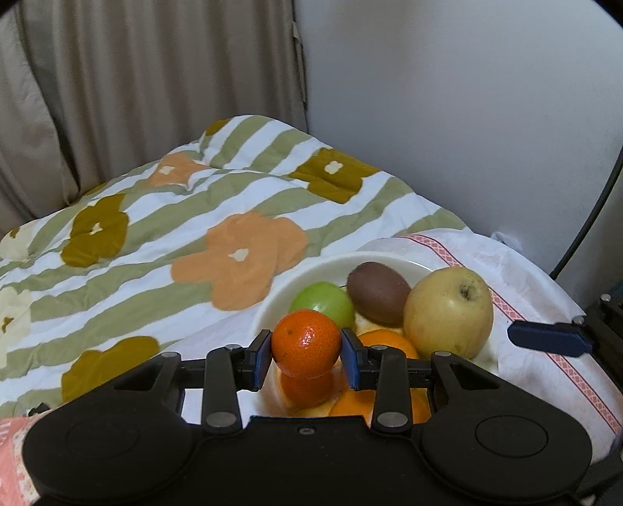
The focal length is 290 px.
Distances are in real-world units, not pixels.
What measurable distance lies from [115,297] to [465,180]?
96.1cm

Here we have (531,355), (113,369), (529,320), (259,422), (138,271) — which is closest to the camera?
(259,422)

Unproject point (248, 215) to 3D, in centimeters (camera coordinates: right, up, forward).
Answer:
(-13.5, 12.7, 65.6)

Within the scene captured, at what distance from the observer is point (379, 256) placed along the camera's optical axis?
271mm

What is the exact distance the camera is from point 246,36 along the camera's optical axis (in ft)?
2.899

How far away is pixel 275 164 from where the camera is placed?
0.855m

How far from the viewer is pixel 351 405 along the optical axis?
138 mm

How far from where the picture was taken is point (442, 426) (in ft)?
0.183

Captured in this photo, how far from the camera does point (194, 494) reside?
38mm

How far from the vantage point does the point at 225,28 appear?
817mm

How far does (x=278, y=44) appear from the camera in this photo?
0.948 meters

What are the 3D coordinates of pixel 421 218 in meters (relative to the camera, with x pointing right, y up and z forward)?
(0.242, 0.112, 0.575)

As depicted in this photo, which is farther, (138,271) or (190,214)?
(190,214)

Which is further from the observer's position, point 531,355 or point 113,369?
point 113,369

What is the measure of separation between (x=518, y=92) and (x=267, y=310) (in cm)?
74.1

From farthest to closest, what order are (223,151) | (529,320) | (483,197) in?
(223,151)
(483,197)
(529,320)

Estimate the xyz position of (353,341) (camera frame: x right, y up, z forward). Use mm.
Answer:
(21, -31, 127)

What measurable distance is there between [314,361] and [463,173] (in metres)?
0.831

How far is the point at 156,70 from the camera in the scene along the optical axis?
792mm

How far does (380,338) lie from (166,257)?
0.551 meters

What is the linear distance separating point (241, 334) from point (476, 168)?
773mm

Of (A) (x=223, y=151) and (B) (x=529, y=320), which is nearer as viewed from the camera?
(B) (x=529, y=320)

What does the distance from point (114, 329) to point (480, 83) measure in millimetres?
1018
